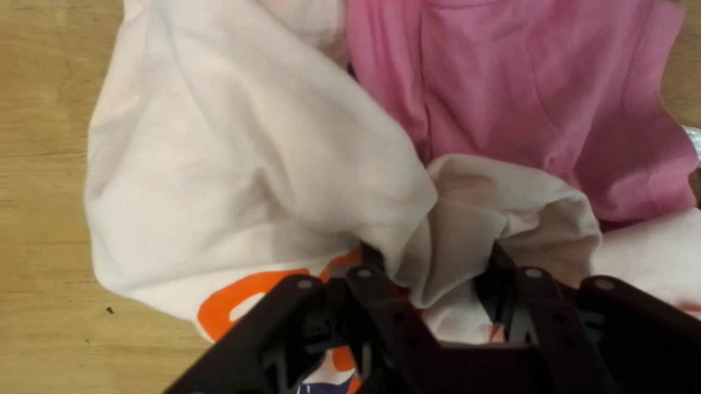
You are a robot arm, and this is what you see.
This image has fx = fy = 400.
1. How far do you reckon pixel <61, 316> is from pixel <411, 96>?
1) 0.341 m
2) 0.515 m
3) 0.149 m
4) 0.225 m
4
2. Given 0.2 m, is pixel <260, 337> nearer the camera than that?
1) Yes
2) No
1
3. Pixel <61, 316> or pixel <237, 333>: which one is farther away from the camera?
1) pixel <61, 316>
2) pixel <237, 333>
1
